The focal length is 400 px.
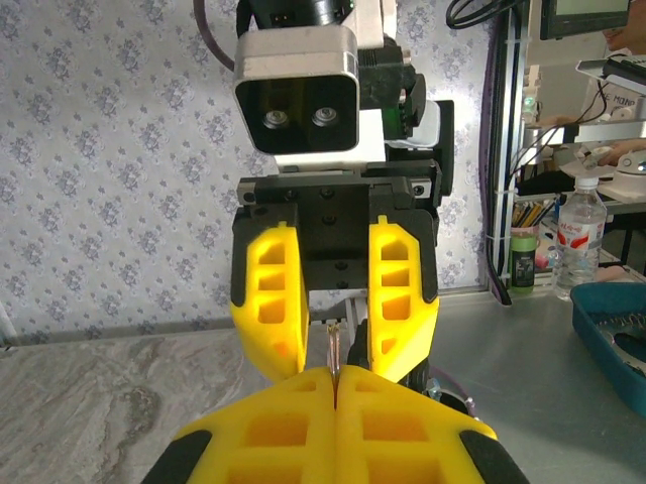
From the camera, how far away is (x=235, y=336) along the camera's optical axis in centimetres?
72.4

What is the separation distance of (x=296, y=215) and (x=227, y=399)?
49.7cm

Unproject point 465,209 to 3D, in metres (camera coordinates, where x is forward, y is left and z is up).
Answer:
(0.741, -0.258, 0.063)

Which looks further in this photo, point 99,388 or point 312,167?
point 99,388

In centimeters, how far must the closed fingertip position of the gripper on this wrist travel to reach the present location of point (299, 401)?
2.1

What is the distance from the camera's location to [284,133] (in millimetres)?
149

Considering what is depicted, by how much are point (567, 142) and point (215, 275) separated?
2.239 feet

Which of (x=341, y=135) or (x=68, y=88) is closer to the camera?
(x=341, y=135)

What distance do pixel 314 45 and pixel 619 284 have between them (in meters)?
0.696

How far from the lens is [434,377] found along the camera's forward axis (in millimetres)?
579

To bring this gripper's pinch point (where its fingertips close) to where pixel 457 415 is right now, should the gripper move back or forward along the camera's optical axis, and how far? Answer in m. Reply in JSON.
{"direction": "back", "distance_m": 0.025}

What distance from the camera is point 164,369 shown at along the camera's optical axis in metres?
0.658

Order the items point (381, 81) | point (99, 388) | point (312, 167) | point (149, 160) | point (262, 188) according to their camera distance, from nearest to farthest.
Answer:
point (381, 81) < point (262, 188) < point (312, 167) < point (99, 388) < point (149, 160)

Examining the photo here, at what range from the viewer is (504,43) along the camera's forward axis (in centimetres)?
60.8

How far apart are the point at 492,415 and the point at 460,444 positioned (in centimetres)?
52.7

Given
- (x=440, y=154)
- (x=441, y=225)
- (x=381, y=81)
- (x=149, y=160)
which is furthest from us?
(x=441, y=225)

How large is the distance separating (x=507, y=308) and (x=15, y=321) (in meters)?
0.993

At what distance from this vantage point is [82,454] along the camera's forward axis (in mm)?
513

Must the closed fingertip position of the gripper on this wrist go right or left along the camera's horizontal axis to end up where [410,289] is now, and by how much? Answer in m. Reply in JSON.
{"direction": "right", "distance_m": 0.029}

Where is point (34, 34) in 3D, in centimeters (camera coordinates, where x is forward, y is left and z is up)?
(62.1, 46.4, 33.0)

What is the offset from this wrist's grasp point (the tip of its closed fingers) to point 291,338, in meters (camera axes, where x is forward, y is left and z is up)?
(0.047, 0.014, 0.001)

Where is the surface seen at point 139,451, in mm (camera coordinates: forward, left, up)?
(510, 245, -272)

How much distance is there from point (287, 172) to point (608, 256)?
932 mm

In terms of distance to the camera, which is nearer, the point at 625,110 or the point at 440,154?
the point at 440,154

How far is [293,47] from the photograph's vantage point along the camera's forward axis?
0.415ft

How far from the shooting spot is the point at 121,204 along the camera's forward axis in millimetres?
732

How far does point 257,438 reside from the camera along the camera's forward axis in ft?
0.231
